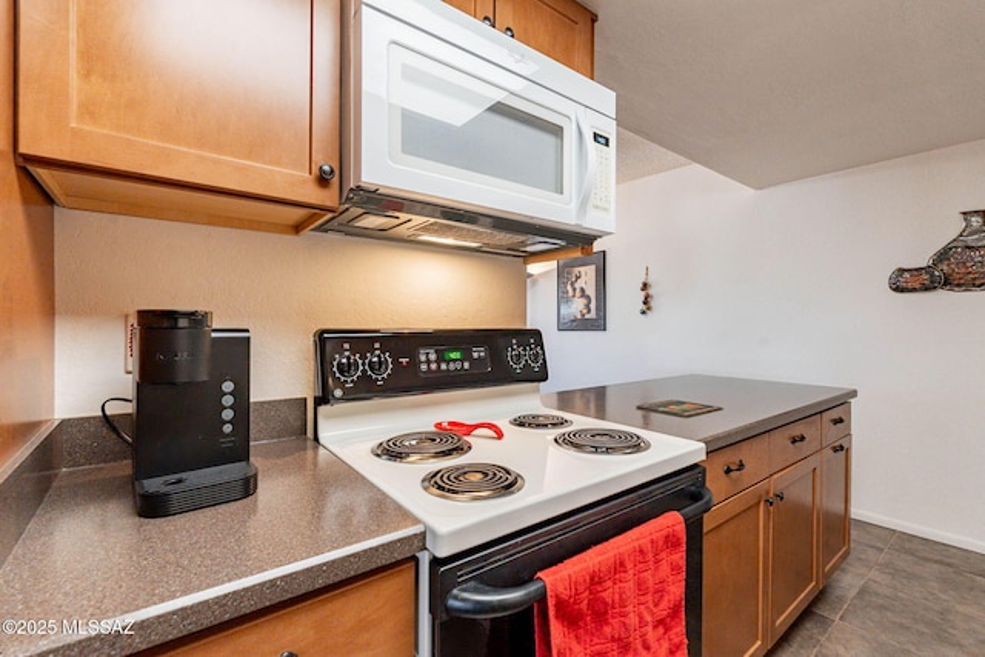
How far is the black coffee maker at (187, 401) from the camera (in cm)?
75.3
